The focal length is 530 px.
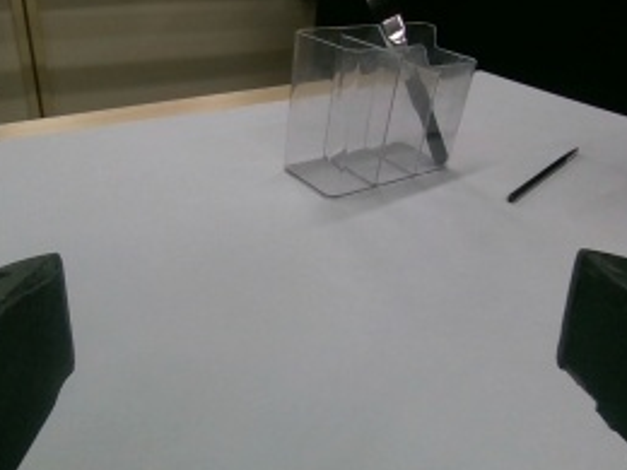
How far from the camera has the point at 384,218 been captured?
351 mm

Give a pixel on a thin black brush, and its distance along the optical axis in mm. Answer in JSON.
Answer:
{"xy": [543, 174], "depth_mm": 436}

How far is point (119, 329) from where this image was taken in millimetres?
231

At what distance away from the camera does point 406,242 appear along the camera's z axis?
32.9 cm

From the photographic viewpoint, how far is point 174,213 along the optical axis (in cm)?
32.4

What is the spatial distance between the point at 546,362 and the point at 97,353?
7.99 inches

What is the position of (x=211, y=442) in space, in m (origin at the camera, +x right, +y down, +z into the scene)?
(-0.038, 0.076, 0.189)

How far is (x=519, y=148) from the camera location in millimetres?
488

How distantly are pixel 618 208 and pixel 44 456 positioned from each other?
1.320 feet

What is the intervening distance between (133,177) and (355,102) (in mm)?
160

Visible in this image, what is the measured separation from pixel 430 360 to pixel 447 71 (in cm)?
21.6

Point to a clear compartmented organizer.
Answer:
[372, 104]

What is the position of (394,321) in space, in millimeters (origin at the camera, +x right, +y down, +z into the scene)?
(39, 43, 262)

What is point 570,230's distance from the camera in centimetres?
36.6

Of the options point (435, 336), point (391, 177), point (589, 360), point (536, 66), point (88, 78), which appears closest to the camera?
point (589, 360)

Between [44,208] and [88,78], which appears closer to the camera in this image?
[44,208]

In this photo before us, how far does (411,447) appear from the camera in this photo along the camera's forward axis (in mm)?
201

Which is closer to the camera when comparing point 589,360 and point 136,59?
point 589,360

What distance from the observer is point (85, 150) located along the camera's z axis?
0.385 metres
